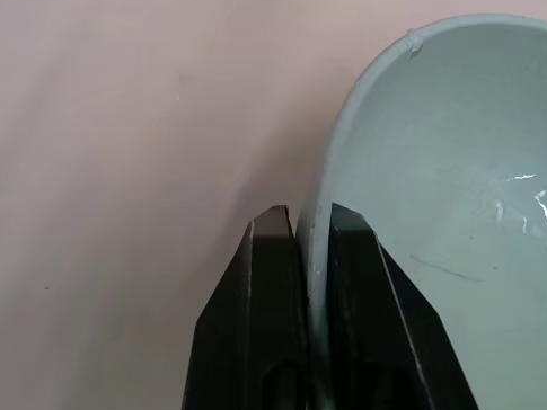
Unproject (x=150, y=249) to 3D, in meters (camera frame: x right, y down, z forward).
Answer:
(-0.035, 0.013, 0.128)

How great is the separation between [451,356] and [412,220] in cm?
7.1

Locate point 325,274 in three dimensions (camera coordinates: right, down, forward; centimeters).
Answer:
(0.8, 1.1, 7.2)

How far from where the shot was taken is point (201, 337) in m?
0.063

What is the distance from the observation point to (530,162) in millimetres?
135

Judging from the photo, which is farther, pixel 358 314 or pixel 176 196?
pixel 176 196

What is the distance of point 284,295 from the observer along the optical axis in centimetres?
6.4

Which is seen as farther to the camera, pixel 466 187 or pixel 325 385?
pixel 466 187

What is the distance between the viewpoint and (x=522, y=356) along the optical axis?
131mm

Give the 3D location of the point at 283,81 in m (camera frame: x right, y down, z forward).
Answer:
(0.003, -0.042, 0.148)

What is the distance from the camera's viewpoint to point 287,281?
65mm

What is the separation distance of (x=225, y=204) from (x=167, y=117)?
0.110 feet

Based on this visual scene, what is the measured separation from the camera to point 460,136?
0.127 meters

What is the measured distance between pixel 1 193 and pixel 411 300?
0.380 ft

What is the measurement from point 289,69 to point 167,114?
4.4cm

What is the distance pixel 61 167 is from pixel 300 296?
97mm

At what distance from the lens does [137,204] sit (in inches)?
5.18

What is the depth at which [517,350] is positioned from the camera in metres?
0.132

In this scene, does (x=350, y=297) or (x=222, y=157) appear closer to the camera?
(x=350, y=297)

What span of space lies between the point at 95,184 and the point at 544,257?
0.459 feet

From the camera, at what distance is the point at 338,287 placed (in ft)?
0.221
